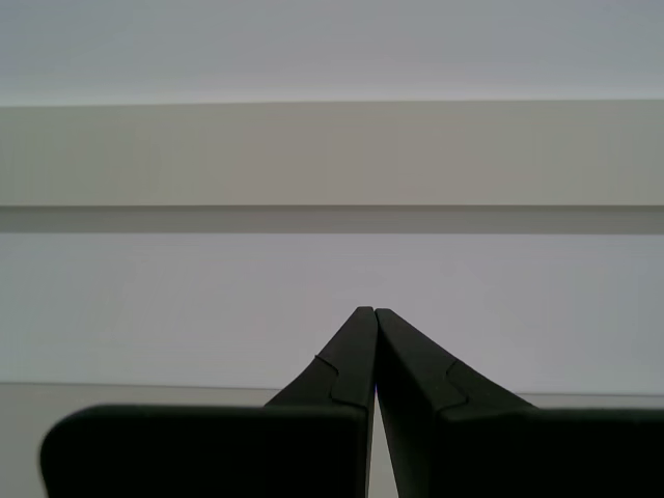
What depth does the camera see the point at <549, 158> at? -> The point at <549, 158> sits about 0.452 metres away.
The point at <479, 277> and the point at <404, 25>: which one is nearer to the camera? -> That would be the point at <404, 25>.
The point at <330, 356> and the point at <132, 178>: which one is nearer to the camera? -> The point at <330, 356> sits closer.
